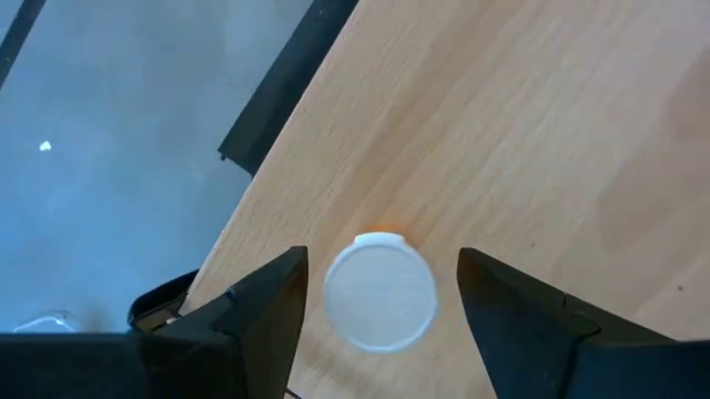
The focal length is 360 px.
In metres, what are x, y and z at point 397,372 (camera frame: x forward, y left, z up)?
(0.142, -0.016, -0.068)

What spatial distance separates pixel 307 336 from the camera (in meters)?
0.146

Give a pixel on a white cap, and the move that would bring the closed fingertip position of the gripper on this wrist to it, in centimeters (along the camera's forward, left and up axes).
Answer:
(381, 290), offset (-2.7, 0.5, -0.1)

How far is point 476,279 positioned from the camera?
0.303 ft

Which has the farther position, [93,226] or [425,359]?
[93,226]

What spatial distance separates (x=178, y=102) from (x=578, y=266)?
0.849m

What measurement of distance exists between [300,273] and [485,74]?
101 millimetres

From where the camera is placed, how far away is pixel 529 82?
5.26 inches

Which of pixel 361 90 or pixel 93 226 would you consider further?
pixel 93 226

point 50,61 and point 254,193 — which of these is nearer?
point 254,193

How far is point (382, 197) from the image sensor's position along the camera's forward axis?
5.54 inches

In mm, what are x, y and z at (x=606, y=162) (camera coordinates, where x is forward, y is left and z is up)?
(132, -92, 15)

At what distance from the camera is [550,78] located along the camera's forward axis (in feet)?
0.436

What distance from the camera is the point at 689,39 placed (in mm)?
128

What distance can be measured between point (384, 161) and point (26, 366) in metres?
0.119

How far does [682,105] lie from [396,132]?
0.339 ft

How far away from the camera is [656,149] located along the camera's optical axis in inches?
5.12

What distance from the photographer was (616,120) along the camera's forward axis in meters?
0.131
